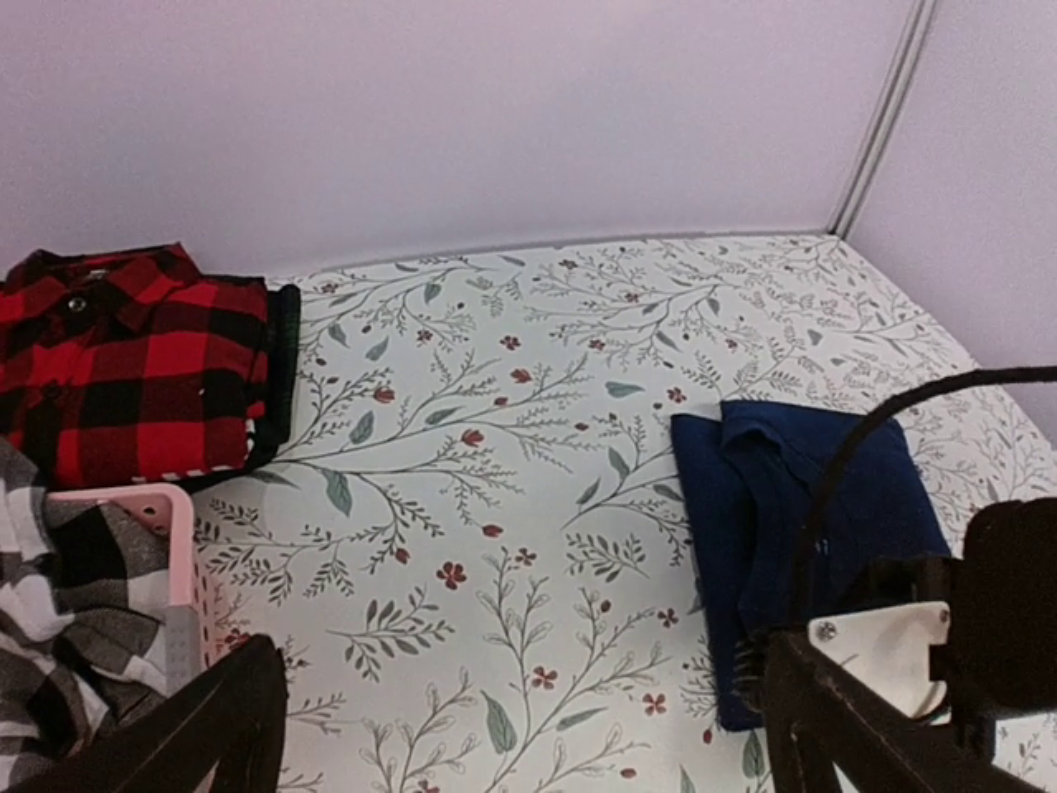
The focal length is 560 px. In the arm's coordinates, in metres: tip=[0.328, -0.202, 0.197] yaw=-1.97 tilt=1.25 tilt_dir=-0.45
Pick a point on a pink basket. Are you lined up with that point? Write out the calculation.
Pink basket: pixel (162, 508)
Where the gripper would land if lowered straight down: (463, 781)
Gap right in the picture: about -0.157 m
Gap up in the picture: about 0.092 m
Picture right, in the arm's axes = (cos(yaw), sin(yaw)) = (cos(-1.97), sin(-1.97)) = (-0.389, -0.921)
Picture up, in the arm's axes = (-sin(yaw), cos(yaw)) = (0.921, -0.389)
Move = gap right * picture right + gap up * picture up = -0.157 * (-0.389, -0.921) + 0.092 * (0.921, -0.389) = (0.146, 0.109) m
Goal = tip + move = (0.328, -0.202) + (0.146, 0.109) = (0.474, -0.093) m
Distance to move = sqrt(0.146^2 + 0.109^2) = 0.182 m
Lined up (within 0.02 m)? 0.182 >= 0.02, so no
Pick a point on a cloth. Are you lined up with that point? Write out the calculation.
Cloth: pixel (750, 466)
Where the gripper would land if lowered straight down: (463, 781)
Gap right in the picture: about 0.180 m
Gap up in the picture: about 0.192 m
Picture right, in the arm's axes = (cos(yaw), sin(yaw)) = (cos(-1.97), sin(-1.97)) = (-0.389, -0.921)
Picture up, in the arm's axes = (-sin(yaw), cos(yaw)) = (0.921, -0.389)
Move = gap right * picture right + gap up * picture up = 0.180 * (-0.389, -0.921) + 0.192 * (0.921, -0.389) = (0.107, -0.240) m
Goal = tip + move = (0.328, -0.202) + (0.107, -0.240) = (0.435, -0.442) m
Distance to move = sqrt(0.107^2 + (-0.240)^2) = 0.263 m
Lined up (within 0.02 m)? 0.263 >= 0.02, so no
